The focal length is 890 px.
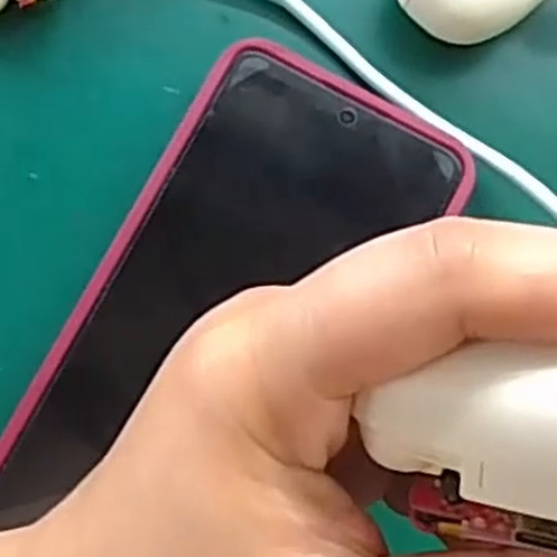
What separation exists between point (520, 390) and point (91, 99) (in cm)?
17.5

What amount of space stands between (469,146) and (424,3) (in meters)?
0.042

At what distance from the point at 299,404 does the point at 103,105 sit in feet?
0.512

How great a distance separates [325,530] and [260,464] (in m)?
0.017

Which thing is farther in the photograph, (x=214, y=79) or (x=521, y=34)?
(x=521, y=34)

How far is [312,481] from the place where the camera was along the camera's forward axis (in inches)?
5.76

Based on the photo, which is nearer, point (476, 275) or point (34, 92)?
point (476, 275)

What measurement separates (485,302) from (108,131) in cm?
16.3

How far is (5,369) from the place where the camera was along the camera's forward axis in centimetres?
25.0

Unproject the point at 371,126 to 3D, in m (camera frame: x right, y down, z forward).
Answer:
(0.026, -0.043, 0.254)

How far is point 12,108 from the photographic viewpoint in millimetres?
262

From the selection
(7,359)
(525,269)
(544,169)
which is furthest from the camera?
(544,169)

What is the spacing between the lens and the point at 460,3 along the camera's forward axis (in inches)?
10.02

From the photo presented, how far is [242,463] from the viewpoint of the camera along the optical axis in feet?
0.456

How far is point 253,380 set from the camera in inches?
5.39

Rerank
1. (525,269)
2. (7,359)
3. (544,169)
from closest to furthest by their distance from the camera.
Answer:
(525,269), (7,359), (544,169)

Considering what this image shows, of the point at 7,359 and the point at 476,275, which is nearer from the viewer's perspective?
the point at 476,275

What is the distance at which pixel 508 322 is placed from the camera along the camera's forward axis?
0.129 m

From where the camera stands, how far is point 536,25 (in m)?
0.284

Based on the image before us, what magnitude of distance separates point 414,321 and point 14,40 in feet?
0.616

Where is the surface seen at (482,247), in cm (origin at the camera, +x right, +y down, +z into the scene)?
(2.9, -0.4, 12.9)

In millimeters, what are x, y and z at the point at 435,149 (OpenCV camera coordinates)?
(44, -36, 255)

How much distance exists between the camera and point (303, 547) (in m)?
0.144
